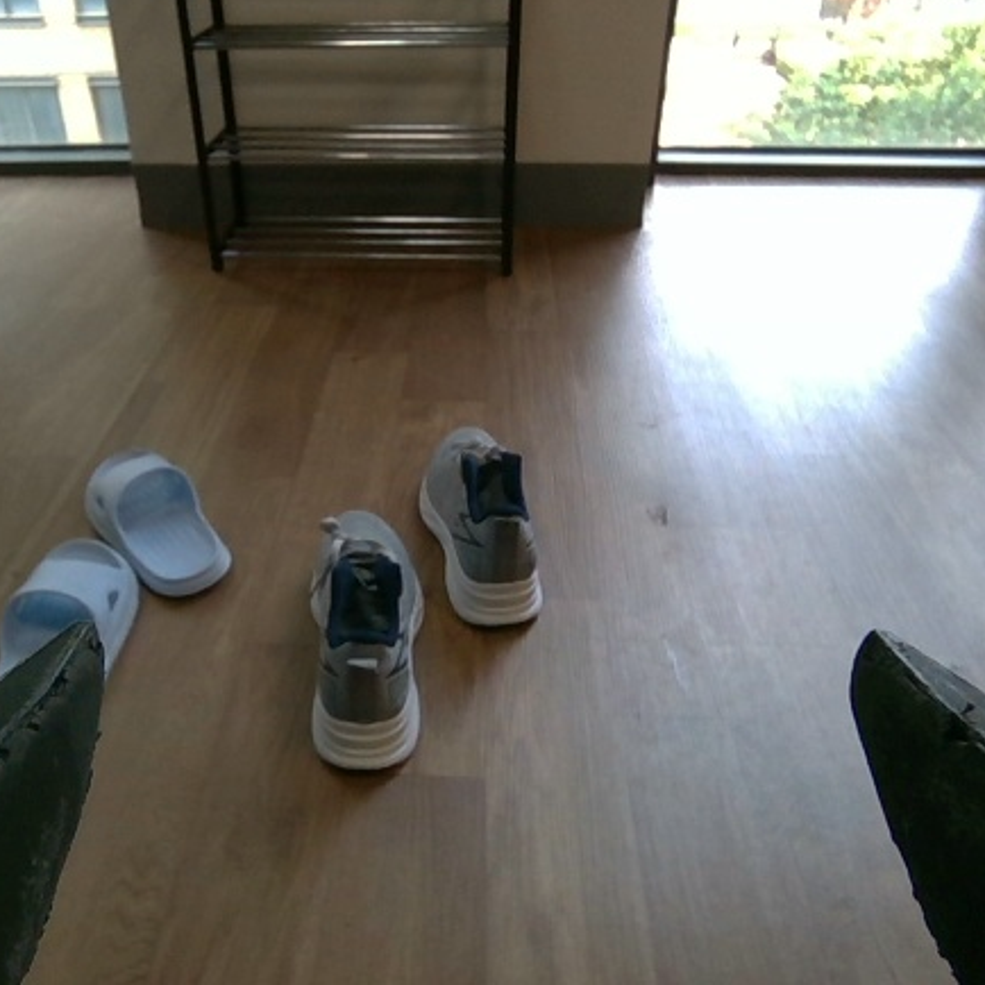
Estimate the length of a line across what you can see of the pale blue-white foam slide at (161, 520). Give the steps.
Real size ≈ 9.5 cm
Edges: (114, 546), (198, 501)
Size in the image = √((198 − 114)² + (546 − 501)²) = 95 px
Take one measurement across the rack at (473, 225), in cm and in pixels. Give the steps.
Real size ≈ 57.0 cm
Edges: (187, 85), (516, 85)
Size in the image = 516 − 187 = 329 px
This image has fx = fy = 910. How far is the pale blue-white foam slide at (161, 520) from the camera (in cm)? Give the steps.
Distance = focal length × real size ÷ size in the image = 910 × 9.5 ÷ 95 = 91.0 cm
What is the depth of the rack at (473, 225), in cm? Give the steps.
Distance = focal length × real size ÷ size in the image = 910 × 57.0 ÷ 329 = 157.7 cm
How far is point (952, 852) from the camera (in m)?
0.083
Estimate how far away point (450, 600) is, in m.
0.850
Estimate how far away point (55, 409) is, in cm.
116.0
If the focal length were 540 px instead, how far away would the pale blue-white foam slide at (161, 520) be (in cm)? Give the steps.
Distance = focal length × real size ÷ size in the image = 540 × 9.5 ÷ 95 = 54.0 cm
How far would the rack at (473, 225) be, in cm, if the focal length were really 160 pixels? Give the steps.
Distance = focal length × real size ÷ size in the image = 160 × 57.0 ÷ 329 = 27.7 cm
